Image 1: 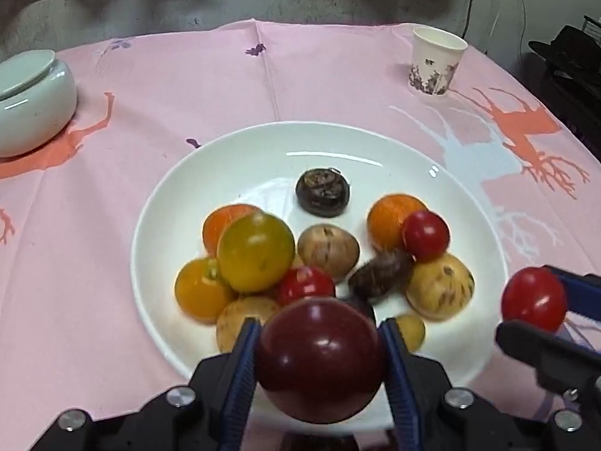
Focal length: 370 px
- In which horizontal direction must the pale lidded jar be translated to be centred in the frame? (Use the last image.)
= right
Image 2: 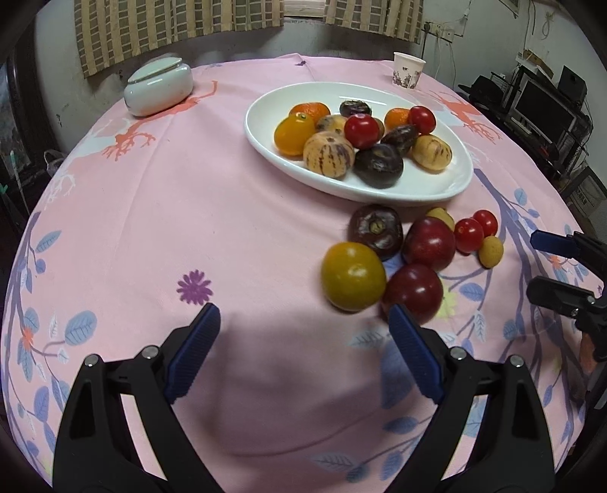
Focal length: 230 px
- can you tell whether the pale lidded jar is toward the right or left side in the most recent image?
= left
